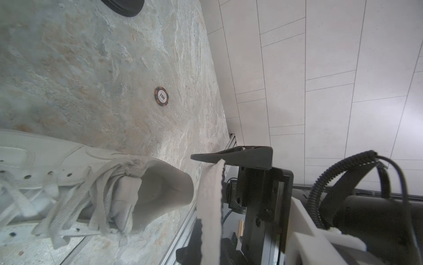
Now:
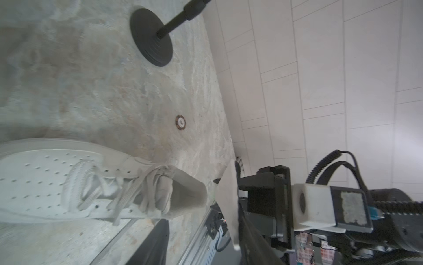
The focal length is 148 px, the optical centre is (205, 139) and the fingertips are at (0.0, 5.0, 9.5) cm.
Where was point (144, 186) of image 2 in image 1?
[93, 196]
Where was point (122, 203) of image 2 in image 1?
[56, 225]
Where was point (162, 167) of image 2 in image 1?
[124, 164]
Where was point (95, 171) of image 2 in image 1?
[2, 181]
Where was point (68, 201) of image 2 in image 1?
out of view
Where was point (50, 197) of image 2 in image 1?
out of view
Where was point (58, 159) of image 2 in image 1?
out of view
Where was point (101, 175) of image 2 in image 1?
[15, 186]
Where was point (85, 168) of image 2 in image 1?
out of view
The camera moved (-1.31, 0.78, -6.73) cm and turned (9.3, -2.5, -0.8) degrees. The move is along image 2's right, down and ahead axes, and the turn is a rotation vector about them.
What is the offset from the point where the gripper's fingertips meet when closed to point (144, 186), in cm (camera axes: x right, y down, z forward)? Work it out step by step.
In image 1: (93, 196)
Lens distortion: small
With the camera's turn undone = (93, 196) rotated by (-9.3, 2.5, 0.8) degrees = (94, 222)
Shift in x = 94 - 144 = -50 px
Pixels from centre = 94 - 205 = -111 px
Depth = (focal length * move right - pixels from centre * move ahead) / shift = (148 * (-1.31) - (-111) * (-6.73)) / (-50) = (-193.88 - 747.03) / (-50) = -940.91 / (-50) = 18.8 cm
Right of the camera ≈ -7.7 cm
Down from the camera ≈ 5.6 cm
Offset = (right, down, depth) - fingertips = (-7.7, 5.6, 18.8) - (0.0, 5.0, 9.5) = (-7.7, 0.6, 9.3) cm
Is that point where the fingertips would close? no
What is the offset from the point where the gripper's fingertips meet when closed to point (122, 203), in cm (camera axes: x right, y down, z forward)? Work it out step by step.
In image 1: (56, 225)
Lens distortion: small
With the camera's turn undone = (56, 225) rotated by (-9.3, 2.5, 0.8) degrees = (51, 253)
Shift in x = 51 - 122 = -71 px
Pixels from centre = 51 - 205 = -154 px
Depth = (focal length * move right - pixels from centre * move ahead) / shift = (148 * (-1.31) - (-154) * (-6.73)) / (-71) = (-193.88 - 1036.42) / (-71) = -1230.3 / (-71) = 17.3 cm
Right of the camera ≈ -9.7 cm
Down from the camera ≈ 7.0 cm
Offset = (right, down, depth) - fingertips = (-9.7, 7.0, 17.3) - (0.0, 5.0, 9.5) = (-9.7, 2.0, 7.8) cm
Is that point where the fingertips would close? no
